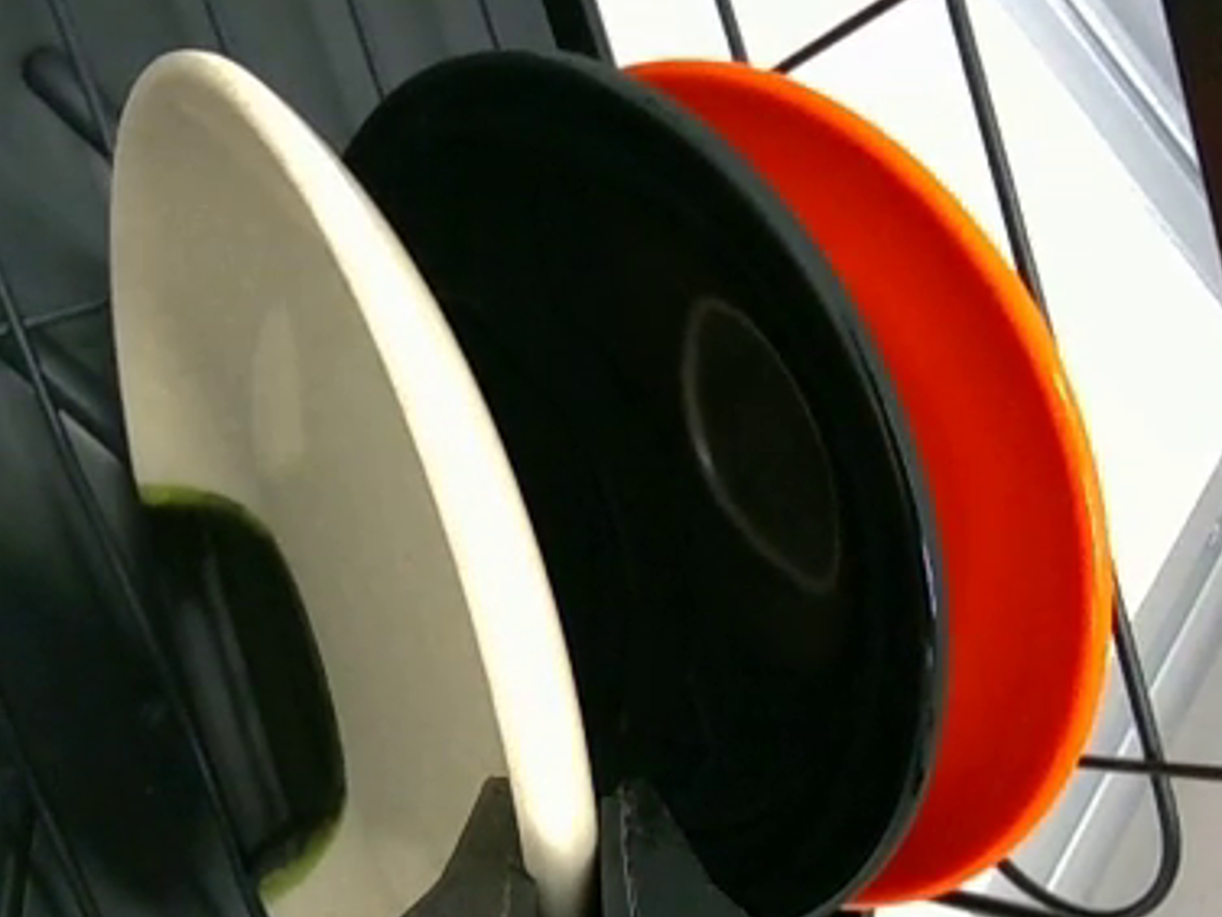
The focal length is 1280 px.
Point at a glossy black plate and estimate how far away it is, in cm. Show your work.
Position in the image: (654, 447)
Edges: (530, 52), (864, 881)
Span in the image = sqrt((864 - 530)**2 + (881 - 52)**2) = 894 px
Physical span ~ 12.4 cm
Distance from the camera = focal length * physical span / span in the image = 1280 * 12.4 / 894 = 17.8 cm
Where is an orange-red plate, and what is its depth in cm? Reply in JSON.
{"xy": [1012, 479], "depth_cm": 17.8}
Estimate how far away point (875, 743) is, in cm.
17.3
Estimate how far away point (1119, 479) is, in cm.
41.0
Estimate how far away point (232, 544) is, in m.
0.215
